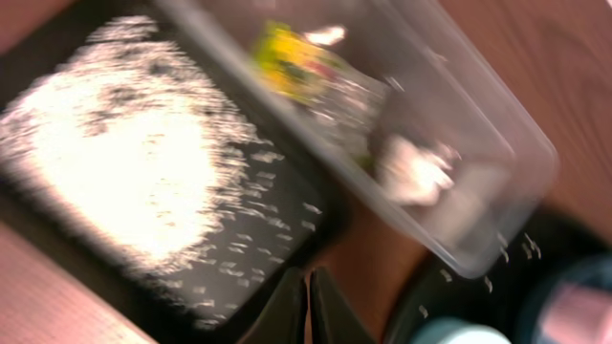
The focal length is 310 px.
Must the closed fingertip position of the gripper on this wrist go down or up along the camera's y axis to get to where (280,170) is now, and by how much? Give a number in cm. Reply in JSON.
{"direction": "up", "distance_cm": 3.6}

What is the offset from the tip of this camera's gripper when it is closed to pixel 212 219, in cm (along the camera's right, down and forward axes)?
(-8.6, 0.9, 18.7)

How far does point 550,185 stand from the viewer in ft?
1.220

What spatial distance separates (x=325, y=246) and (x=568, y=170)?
1.048 feet

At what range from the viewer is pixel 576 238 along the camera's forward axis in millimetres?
379

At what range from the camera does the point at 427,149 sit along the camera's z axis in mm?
333

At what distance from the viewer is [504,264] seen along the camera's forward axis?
355 mm

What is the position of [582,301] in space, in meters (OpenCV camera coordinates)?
(0.285, 0.134, 0.319)

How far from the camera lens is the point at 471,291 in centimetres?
34.6

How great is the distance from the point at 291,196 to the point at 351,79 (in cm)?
13.1

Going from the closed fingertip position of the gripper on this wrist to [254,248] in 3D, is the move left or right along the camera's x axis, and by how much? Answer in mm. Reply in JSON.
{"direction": "left", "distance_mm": 49}

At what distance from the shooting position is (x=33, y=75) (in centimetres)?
24.8

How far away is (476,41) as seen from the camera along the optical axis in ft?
1.128

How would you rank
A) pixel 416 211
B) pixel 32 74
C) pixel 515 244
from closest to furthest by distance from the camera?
pixel 32 74 < pixel 416 211 < pixel 515 244

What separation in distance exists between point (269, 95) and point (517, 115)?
211 millimetres

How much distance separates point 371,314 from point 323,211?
12.1cm

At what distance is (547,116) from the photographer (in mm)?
368

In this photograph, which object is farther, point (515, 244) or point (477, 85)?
point (515, 244)

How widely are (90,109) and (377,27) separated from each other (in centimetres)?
27.6

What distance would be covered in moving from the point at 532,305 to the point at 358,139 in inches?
10.64

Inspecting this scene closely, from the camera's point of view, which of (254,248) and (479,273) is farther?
(479,273)

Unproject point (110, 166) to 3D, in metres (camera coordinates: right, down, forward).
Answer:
(-0.168, -0.005, 0.261)

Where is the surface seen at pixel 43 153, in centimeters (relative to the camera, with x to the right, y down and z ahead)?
(-21.6, -1.6, 25.0)

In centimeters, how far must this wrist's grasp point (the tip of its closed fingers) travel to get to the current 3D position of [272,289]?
21.8

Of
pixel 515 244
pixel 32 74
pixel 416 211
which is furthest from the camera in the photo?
pixel 515 244

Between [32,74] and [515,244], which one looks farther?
[515,244]

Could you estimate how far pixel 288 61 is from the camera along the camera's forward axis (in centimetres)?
29.3
